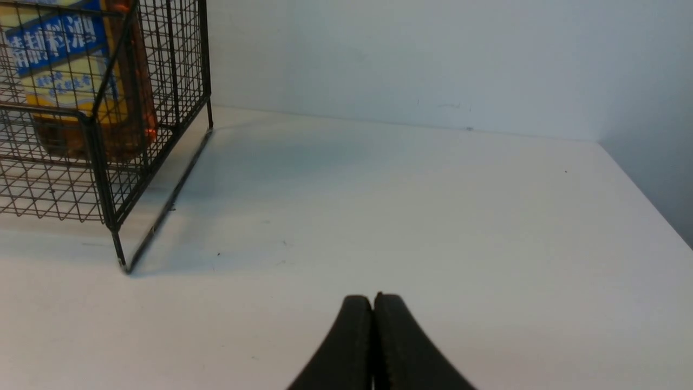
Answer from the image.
Tell me how far into the scene the spot at pixel [275, 174] sits, measured from the camera. Roughly 0.454 m.
How far into the scene is the spot at pixel [112, 227], counting from the camera? Roughly 0.306 m.
How far is the spot at pixel [112, 227] to the spot at pixel [275, 174]? Roughly 0.173 m.
What depth does the camera see the spot at pixel [556, 232] at? Roughly 0.428 m.
Please tell me the depth of the spot at pixel [499, 50] as seen from the camera. Roughly 0.528 m.
